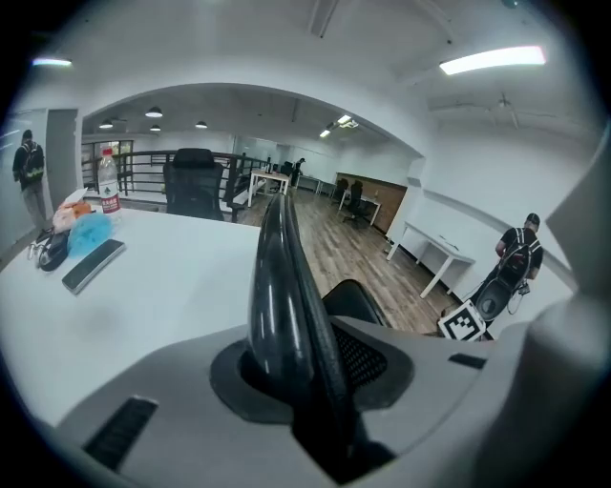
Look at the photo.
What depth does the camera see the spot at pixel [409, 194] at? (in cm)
291 cm

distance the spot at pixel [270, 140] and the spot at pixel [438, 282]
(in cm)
711 cm

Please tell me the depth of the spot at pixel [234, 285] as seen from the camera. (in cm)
26 cm

